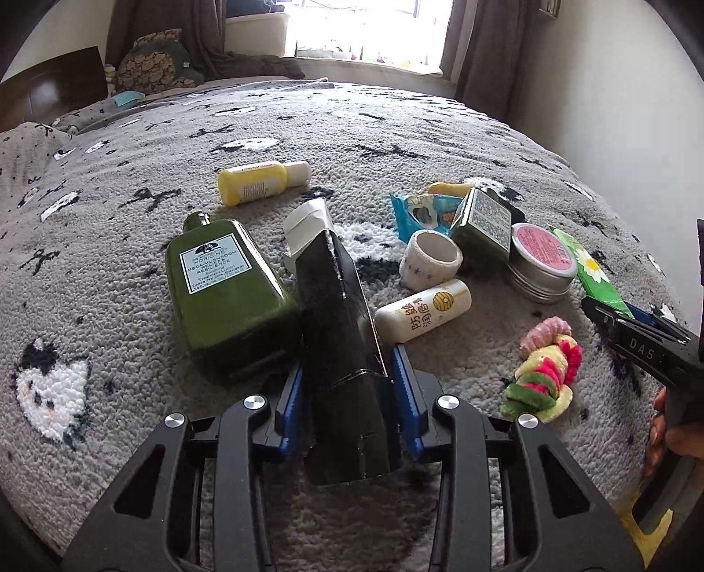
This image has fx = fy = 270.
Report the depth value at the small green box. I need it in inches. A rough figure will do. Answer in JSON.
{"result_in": 6}
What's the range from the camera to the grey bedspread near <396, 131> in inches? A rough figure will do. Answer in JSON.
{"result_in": 15}
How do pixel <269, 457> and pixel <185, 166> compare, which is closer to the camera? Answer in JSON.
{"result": "pixel <269, 457>"}
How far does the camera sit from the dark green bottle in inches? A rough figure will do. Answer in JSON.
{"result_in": 4}
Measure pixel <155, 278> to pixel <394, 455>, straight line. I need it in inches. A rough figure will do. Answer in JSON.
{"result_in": 6}
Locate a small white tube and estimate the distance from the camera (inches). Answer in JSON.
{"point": [422, 310], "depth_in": 5}
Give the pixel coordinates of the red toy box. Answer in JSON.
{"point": null}
